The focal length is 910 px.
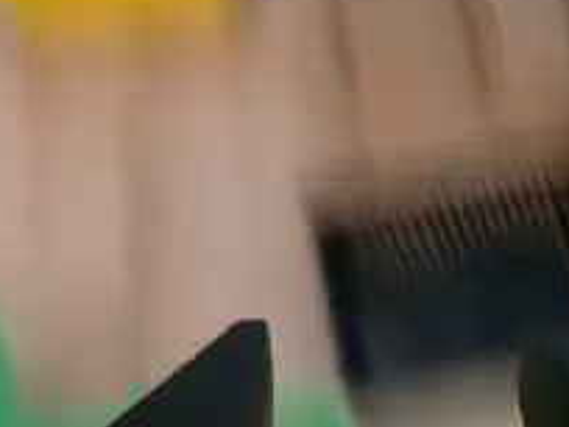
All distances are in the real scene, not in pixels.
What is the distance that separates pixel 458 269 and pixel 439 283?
0.046 ft

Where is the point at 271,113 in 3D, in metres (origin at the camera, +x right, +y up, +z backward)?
(-0.007, 0.061, -0.544)

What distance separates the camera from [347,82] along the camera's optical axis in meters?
0.551

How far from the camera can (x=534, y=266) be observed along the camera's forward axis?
1.615 feet

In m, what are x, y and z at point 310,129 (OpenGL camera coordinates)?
(0.016, 0.050, -0.538)

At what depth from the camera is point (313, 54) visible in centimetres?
56.2

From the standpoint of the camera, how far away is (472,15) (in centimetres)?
56.7

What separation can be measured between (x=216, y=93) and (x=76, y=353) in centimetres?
17.6

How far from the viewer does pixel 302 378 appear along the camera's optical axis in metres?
0.474

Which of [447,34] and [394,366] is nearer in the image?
[394,366]

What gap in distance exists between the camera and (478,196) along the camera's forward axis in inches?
20.14

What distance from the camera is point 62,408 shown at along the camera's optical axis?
0.475 meters

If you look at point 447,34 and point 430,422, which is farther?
point 447,34

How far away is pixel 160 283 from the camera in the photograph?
0.501 meters

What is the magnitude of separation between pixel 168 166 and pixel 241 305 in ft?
0.323

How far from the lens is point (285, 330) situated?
486 mm

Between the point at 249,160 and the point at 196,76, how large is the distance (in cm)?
6.9

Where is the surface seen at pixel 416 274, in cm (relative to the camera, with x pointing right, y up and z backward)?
(7.3, -3.4, -49.4)

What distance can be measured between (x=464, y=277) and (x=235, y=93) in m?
0.178

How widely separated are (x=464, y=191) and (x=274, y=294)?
124 millimetres
